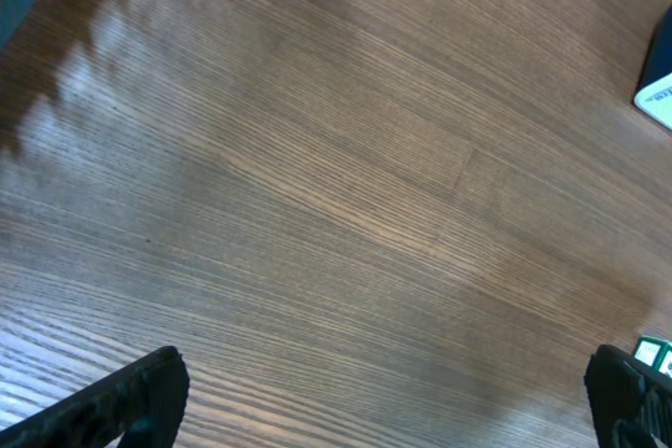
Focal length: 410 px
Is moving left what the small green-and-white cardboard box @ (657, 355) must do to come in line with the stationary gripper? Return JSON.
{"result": true}

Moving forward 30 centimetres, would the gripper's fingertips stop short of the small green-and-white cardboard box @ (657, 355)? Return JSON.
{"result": false}

